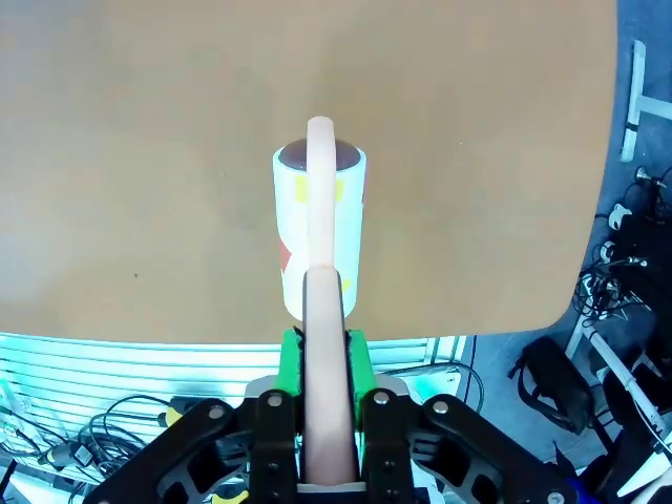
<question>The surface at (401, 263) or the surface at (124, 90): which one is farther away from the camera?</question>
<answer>surface at (401, 263)</answer>
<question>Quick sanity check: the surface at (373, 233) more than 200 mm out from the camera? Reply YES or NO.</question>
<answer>YES</answer>
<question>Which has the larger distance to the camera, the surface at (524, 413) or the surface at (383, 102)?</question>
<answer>surface at (524, 413)</answer>
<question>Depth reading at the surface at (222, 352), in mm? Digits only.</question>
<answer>488</answer>
